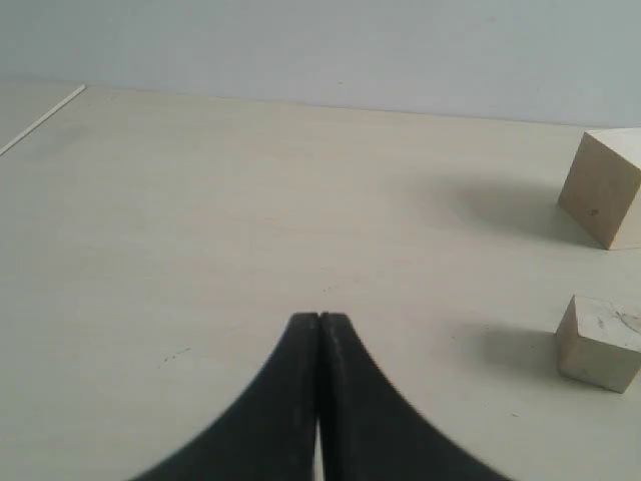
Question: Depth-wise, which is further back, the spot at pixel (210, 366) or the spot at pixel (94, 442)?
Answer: the spot at pixel (210, 366)

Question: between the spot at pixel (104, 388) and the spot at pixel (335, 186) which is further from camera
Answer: the spot at pixel (335, 186)

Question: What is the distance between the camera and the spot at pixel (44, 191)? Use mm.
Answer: 474 millimetres

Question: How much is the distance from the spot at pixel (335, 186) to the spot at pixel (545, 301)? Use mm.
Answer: 221 millimetres

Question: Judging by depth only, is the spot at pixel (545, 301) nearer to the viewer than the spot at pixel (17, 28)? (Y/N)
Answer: Y

